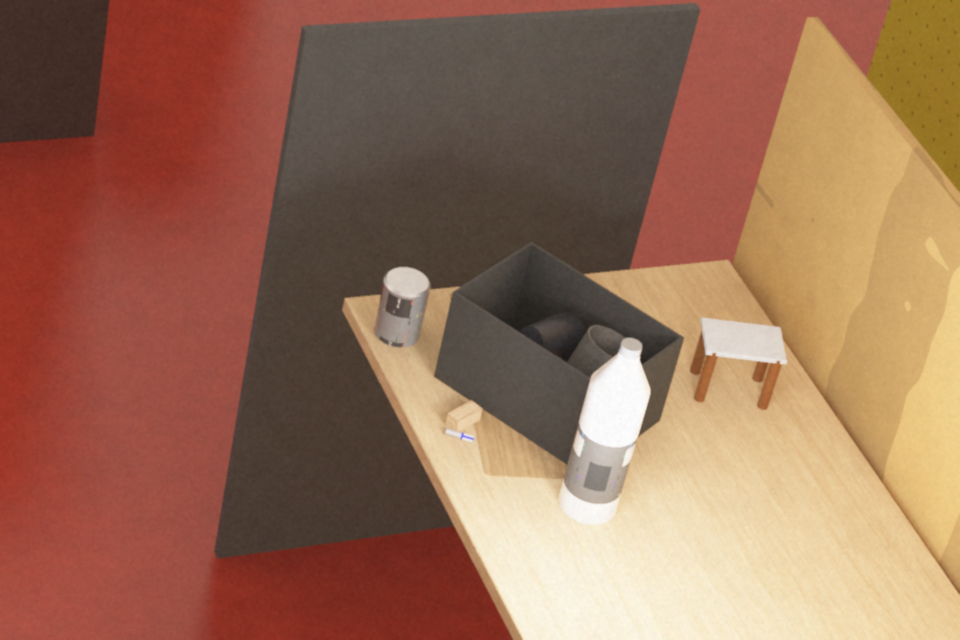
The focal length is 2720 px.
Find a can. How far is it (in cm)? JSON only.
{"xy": [402, 307], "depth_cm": 421.1}
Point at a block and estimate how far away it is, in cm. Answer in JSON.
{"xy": [463, 416], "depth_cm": 412.7}
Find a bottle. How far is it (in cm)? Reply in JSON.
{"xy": [605, 437], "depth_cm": 392.3}
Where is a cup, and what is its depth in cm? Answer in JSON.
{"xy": [557, 333], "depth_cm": 415.0}
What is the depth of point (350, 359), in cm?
487.2
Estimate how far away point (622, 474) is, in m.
3.984
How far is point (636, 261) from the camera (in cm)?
605.6
